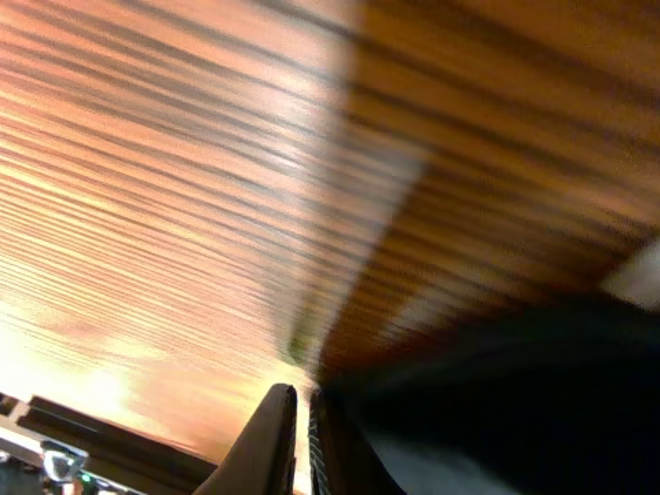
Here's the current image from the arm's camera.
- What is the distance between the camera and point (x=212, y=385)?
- About 5.3 inches.
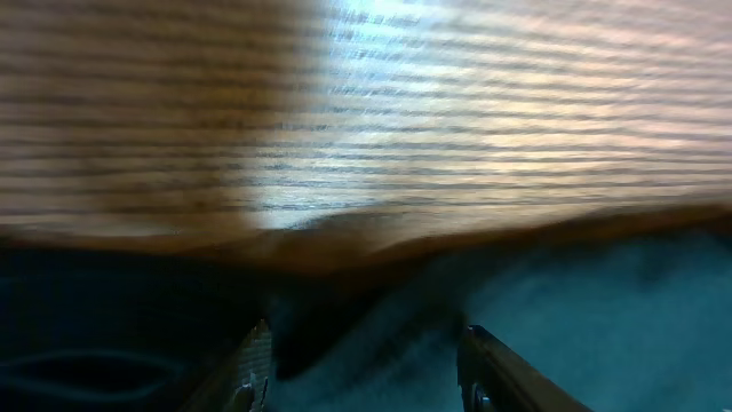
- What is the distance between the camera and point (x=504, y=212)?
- About 4.8 inches.
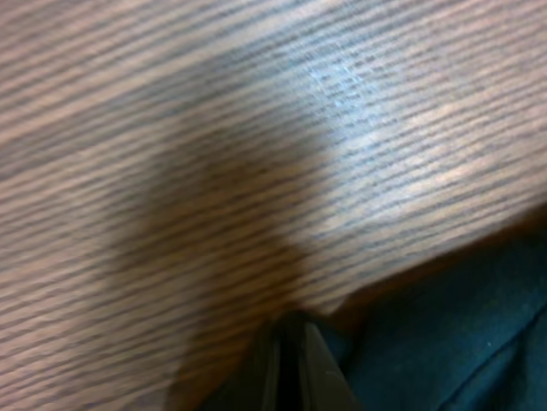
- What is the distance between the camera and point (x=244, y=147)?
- About 4.6 inches.
